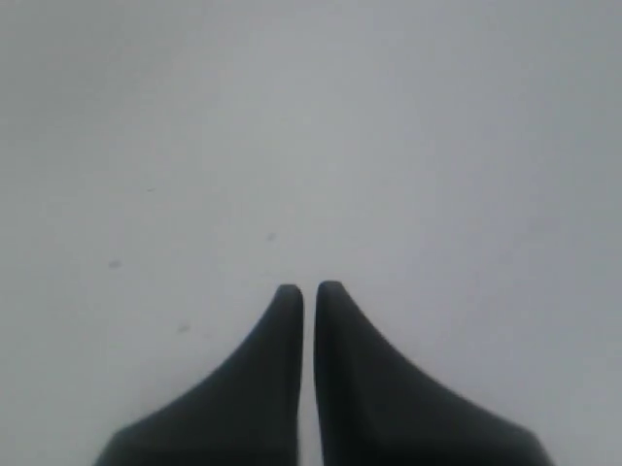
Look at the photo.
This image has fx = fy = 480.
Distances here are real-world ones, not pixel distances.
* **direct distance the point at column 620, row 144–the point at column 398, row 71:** 0.331 meters
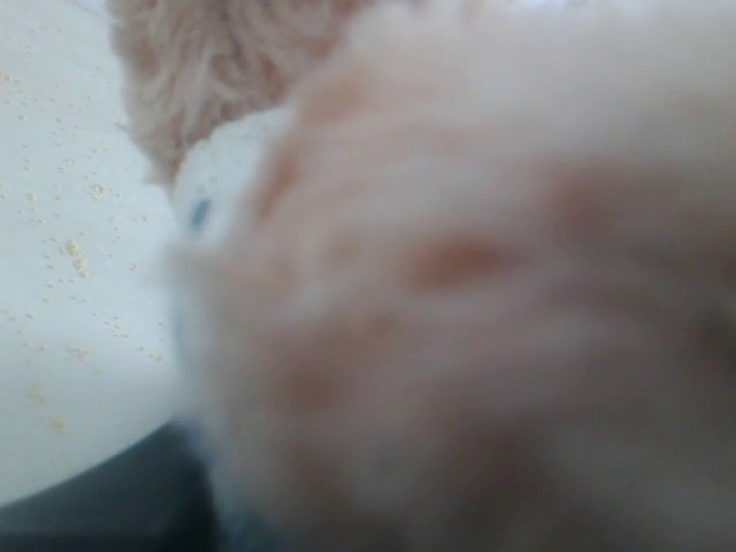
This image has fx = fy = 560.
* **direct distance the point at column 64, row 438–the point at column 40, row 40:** 0.256 meters
